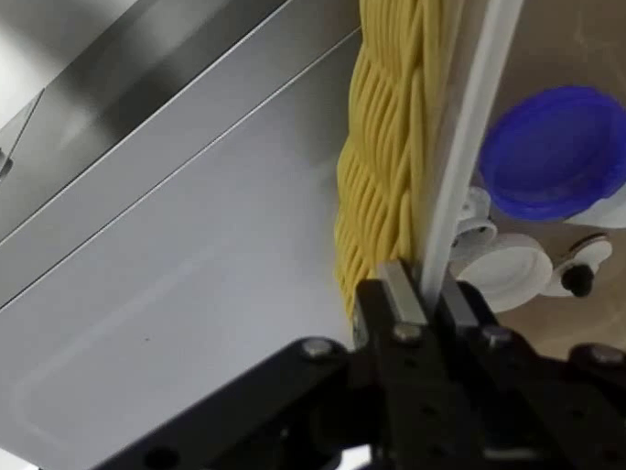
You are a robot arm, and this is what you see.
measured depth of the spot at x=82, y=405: 13.0 in
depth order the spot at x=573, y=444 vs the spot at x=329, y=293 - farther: The spot at x=329, y=293
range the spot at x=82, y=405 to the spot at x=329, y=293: 5.8 in
